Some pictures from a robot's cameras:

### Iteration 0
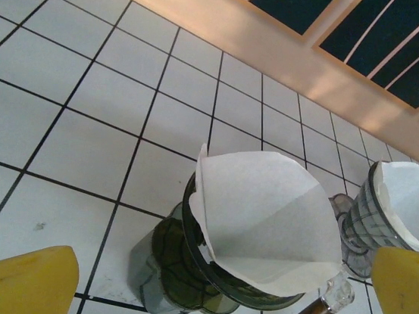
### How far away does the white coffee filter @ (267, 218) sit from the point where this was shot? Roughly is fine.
9in


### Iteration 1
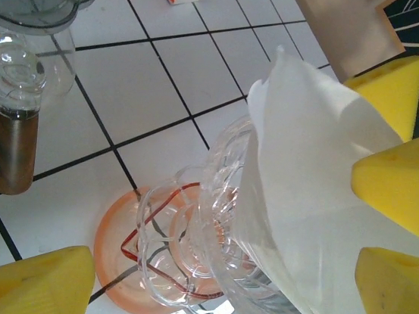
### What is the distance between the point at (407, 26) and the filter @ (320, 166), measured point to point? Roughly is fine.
23in

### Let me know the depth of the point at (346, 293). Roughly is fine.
5in

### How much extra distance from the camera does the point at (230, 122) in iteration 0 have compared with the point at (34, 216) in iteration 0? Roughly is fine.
9in


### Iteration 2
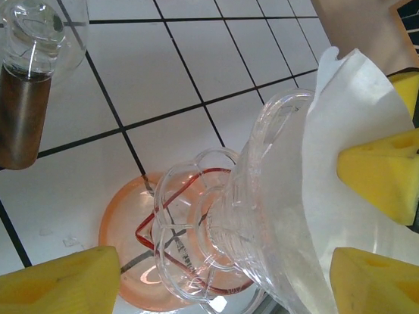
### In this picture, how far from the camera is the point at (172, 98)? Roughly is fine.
12in


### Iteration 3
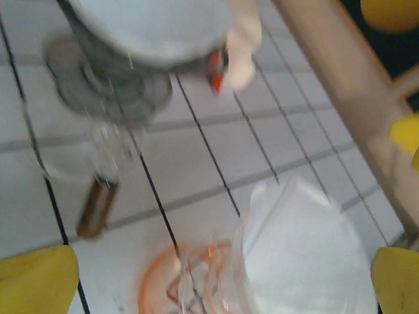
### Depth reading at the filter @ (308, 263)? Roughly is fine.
8in

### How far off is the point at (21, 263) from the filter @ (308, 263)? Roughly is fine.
7in

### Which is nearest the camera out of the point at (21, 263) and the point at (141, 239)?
the point at (21, 263)

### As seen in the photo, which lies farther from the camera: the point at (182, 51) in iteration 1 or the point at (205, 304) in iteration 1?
the point at (182, 51) in iteration 1

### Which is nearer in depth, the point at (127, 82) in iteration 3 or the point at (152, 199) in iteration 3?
the point at (127, 82) in iteration 3

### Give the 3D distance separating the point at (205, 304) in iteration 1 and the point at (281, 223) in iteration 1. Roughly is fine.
8in

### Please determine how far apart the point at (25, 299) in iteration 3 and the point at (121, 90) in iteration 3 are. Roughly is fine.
7in

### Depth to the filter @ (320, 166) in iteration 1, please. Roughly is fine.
5in

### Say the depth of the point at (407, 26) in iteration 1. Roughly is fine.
21in

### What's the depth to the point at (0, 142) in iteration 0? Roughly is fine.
12in

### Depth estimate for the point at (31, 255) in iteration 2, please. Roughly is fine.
8in

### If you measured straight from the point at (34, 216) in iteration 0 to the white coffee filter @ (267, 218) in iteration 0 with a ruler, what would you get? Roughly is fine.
9in

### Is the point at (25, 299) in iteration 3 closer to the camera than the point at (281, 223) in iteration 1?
yes

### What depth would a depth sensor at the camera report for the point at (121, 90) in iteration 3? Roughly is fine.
9in

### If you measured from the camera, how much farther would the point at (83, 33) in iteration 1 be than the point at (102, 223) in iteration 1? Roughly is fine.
2in

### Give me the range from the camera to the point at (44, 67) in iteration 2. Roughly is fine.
5in

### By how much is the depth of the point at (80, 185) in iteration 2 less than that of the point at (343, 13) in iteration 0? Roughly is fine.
12in

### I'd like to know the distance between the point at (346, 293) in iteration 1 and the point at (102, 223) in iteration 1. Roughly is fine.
8in

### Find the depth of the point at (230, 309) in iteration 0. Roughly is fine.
9in

